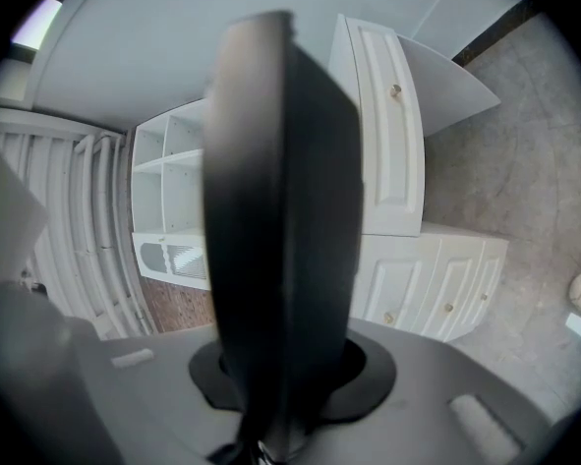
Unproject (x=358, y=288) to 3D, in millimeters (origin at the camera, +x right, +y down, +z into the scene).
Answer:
(142, 117, 282)

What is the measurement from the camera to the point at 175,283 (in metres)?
0.718

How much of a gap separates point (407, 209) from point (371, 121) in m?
0.186

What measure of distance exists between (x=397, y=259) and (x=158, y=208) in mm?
1279

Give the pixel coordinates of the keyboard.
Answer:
[277,222]

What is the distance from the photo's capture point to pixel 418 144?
222 mm

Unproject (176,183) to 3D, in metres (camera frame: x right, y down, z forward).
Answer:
(-0.661, -0.291, 0.728)

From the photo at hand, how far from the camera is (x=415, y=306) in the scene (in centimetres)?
28.0

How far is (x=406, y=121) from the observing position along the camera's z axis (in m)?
0.217

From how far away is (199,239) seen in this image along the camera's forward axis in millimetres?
645

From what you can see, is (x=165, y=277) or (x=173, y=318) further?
(x=173, y=318)

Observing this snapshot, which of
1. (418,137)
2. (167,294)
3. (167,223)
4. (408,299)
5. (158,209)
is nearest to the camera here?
(418,137)

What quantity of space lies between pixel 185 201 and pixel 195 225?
0.559ft

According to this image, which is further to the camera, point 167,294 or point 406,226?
point 167,294

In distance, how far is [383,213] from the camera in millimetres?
254

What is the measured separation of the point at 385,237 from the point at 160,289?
181.7 cm

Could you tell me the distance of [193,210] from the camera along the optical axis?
875mm

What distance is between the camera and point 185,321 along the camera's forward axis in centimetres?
118.7
